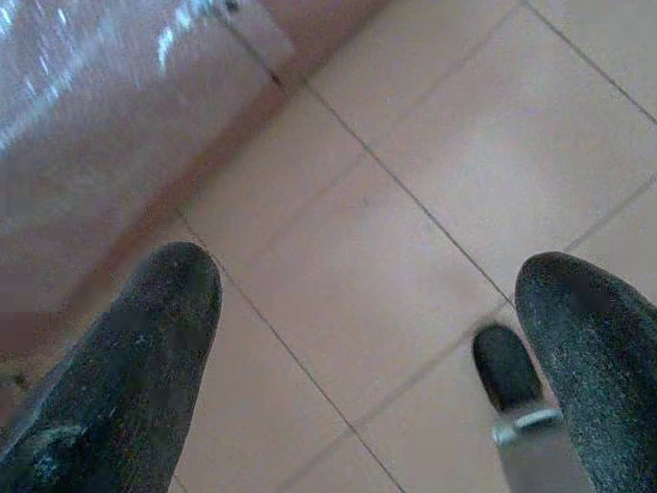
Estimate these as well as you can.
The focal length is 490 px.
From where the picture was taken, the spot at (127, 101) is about 19.4 in away.
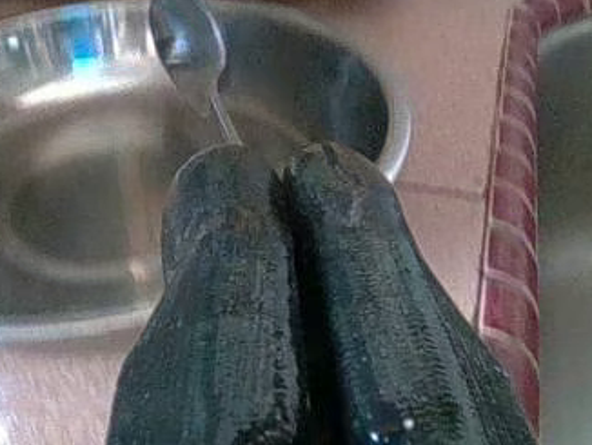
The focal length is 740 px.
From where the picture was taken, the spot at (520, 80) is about 10.8 in away.
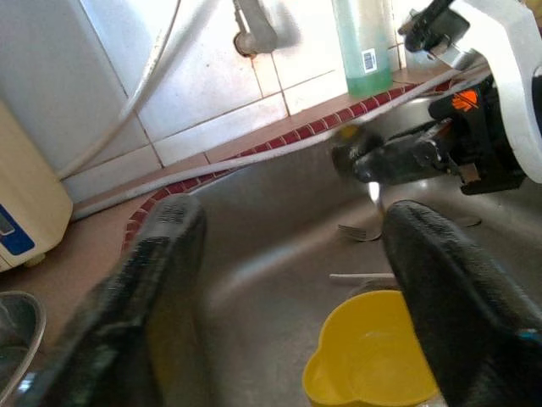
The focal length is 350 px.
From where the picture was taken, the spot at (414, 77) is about 18.7 in away.
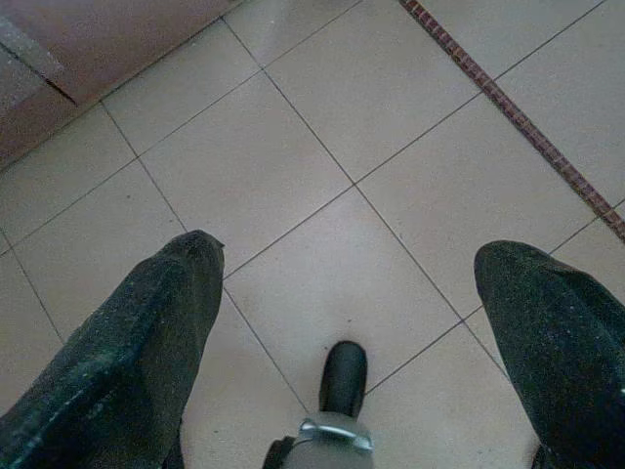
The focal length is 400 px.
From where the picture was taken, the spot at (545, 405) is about 2.8 in away.
